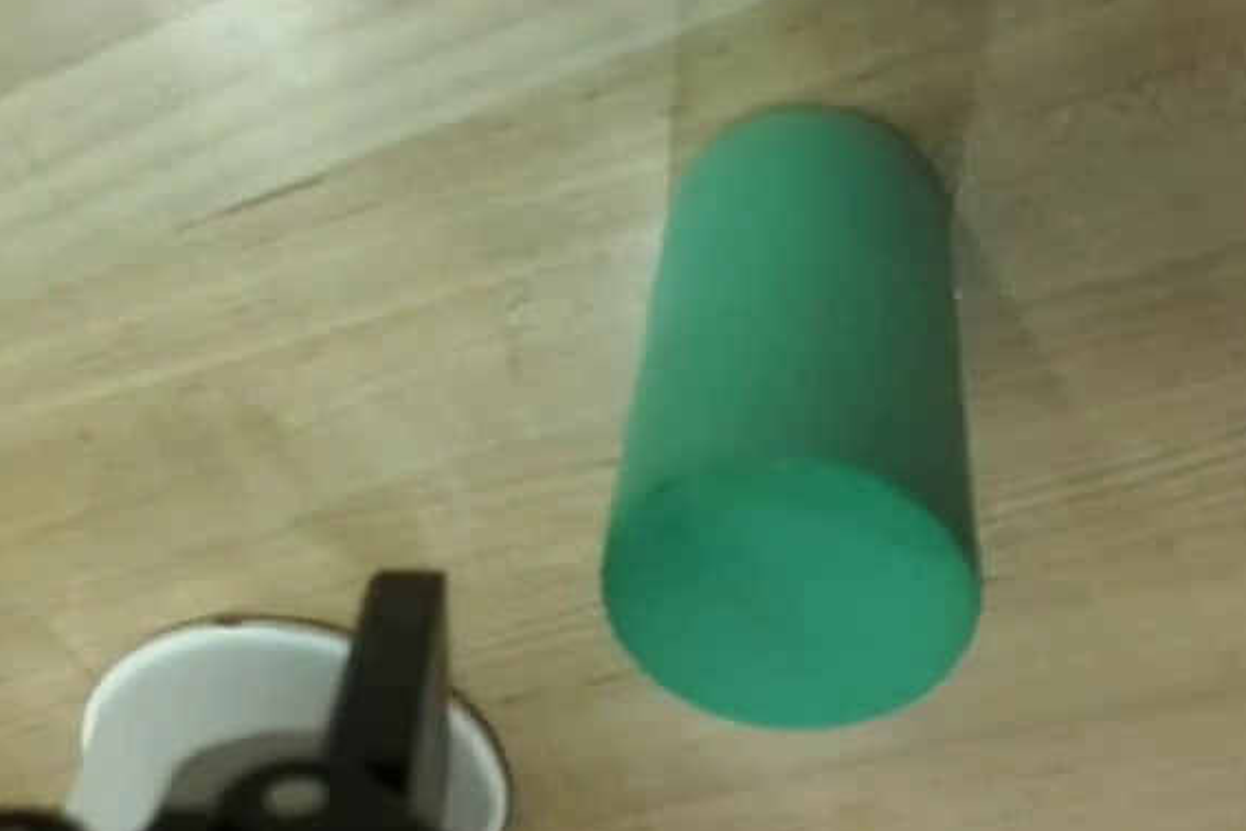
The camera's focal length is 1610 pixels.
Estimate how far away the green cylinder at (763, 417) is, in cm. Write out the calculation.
Real span ~ 3.5 cm
Edges: (629, 417), (965, 417)
Apparent span = 965 - 629 = 336 px
Depth = focal length * real span / apparent span = 1610 * 3.5 / 336 = 16.8 cm
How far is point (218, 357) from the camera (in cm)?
25.7
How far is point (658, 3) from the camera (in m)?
0.212
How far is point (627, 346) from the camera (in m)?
0.245
